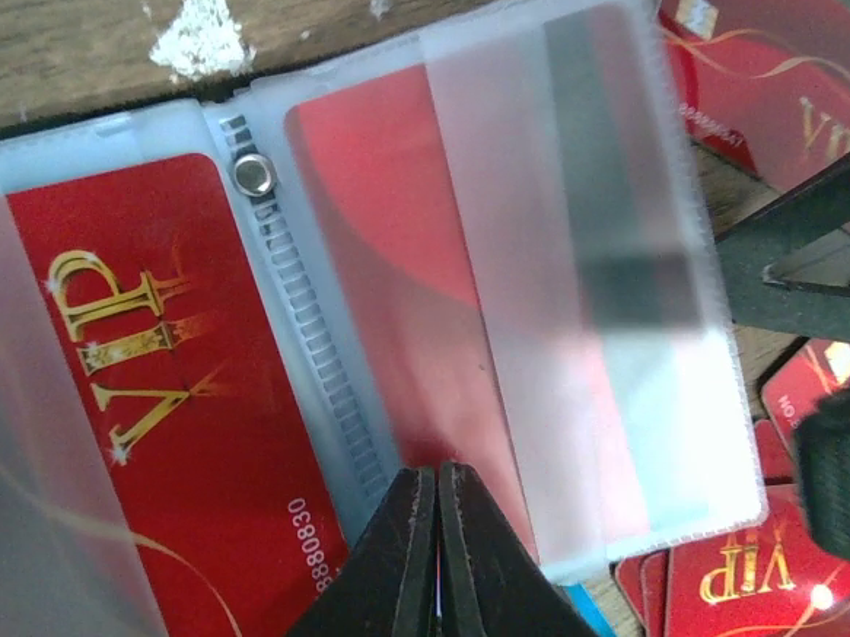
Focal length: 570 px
**Question:** Moving left or right — which one takes the gripper away from the round metal snap at (255, 174)?
**Answer:** right

**Question:** Should the robot move its gripper left or right to line up with the card at (134, 251)?
**Answer:** left

**Question:** Should the gripper move up or down in the image if it needs to get away from the round metal snap at (255, 174)?
**Answer:** down

